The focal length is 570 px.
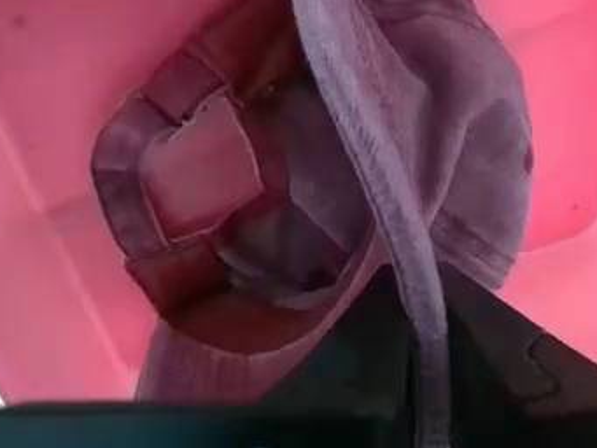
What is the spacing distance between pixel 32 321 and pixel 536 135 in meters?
0.220

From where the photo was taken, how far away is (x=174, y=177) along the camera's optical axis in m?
0.206

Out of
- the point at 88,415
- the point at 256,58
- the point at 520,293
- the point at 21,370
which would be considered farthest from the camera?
the point at 520,293

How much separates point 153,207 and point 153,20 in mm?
64

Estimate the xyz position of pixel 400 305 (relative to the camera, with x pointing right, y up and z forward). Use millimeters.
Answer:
(15, -12, 84)

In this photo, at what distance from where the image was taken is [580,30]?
0.222m

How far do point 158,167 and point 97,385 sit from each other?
103 millimetres

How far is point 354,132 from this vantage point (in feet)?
0.282

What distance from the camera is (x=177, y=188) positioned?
20.8 cm

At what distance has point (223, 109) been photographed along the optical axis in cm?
19.5

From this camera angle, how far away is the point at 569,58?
22.8 cm

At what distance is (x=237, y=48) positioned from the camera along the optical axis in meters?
0.184

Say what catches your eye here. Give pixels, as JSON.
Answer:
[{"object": "cap", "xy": [331, 137]}]

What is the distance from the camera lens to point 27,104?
0.627 feet

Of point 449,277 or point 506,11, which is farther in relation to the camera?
point 506,11

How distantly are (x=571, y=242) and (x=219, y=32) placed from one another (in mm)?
203

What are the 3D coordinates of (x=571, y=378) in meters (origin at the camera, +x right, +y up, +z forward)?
(0.030, -0.017, 0.061)

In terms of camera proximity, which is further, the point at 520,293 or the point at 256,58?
the point at 520,293
